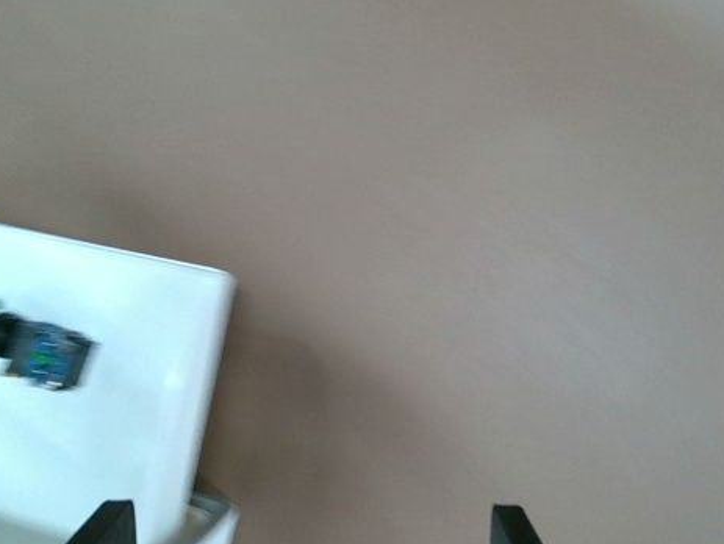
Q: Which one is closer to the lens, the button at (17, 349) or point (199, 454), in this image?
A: button at (17, 349)
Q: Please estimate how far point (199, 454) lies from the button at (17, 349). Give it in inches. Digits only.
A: 6.1
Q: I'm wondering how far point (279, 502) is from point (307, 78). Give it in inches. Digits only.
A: 12.6
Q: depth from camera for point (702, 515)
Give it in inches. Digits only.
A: 16.2
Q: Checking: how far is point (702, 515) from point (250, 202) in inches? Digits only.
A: 15.5
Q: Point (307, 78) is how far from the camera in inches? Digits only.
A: 18.2
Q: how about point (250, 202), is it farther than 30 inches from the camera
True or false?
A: False.
